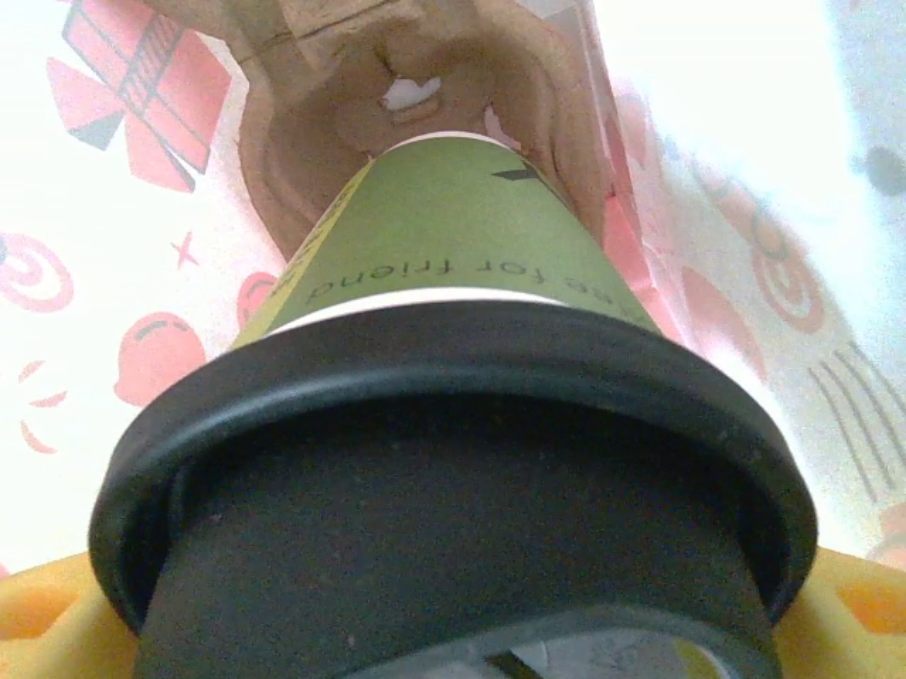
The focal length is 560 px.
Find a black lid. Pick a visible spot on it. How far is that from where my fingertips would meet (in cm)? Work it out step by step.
Where the fingertips would meet: at (457, 555), depth ≈ 9.3 cm
Black lid: at (624, 439), depth ≈ 5.9 cm
Forward = object depth - fingertip depth = 5.9 - 9.3 = -3.4 cm
Right of the fingertips ≈ 1.8 cm
Down from the fingertips ≈ -2.5 cm
Total distance = √(forward² + right² + down²) = √((-3.4)² + 1.8² + (-2.5)²) = 4.6 cm
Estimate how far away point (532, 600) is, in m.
0.05
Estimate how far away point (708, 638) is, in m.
0.05
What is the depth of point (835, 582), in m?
0.07
